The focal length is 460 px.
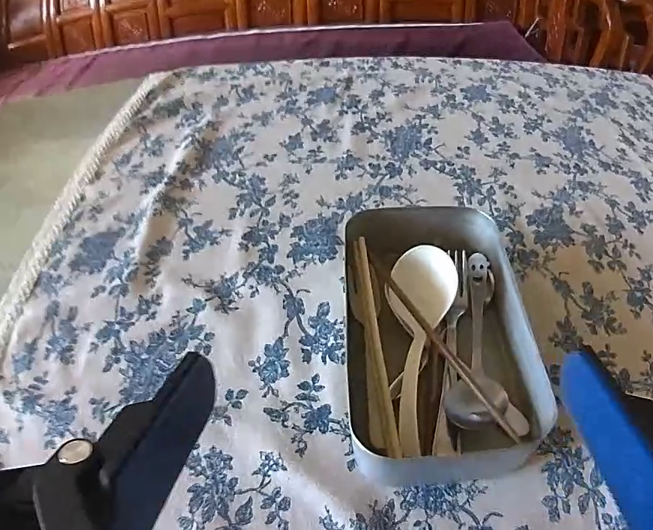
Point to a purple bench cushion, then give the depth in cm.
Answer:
[315,43], 113.8 cm

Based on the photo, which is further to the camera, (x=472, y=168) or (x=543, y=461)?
(x=472, y=168)

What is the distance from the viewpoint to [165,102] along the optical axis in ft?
2.143

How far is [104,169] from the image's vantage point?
546 mm

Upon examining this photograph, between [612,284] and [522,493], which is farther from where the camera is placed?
[612,284]

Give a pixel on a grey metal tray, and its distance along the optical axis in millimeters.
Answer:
(522, 317), 291 millimeters

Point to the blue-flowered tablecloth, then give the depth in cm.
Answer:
(240,242), 43.3 cm

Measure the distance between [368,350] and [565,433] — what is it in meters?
0.154

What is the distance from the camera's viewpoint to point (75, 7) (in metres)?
1.246

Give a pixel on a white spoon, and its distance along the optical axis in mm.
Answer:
(425, 277), 341 mm

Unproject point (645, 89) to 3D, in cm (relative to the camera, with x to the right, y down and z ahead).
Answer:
(59.6, -32.8, 67.1)

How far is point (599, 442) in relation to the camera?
8.9 centimetres

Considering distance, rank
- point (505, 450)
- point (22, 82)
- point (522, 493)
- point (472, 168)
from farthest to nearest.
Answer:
point (22, 82)
point (472, 168)
point (522, 493)
point (505, 450)

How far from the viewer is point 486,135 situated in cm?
55.0

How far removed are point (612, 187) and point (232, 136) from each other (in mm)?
481

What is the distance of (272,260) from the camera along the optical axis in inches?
16.36

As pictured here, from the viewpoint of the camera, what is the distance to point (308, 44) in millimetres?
1130

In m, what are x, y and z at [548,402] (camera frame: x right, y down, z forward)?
(0.130, 0.086, 0.246)

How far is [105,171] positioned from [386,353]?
433 millimetres

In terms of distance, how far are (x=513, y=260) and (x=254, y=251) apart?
237 millimetres

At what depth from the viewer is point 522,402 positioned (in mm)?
296
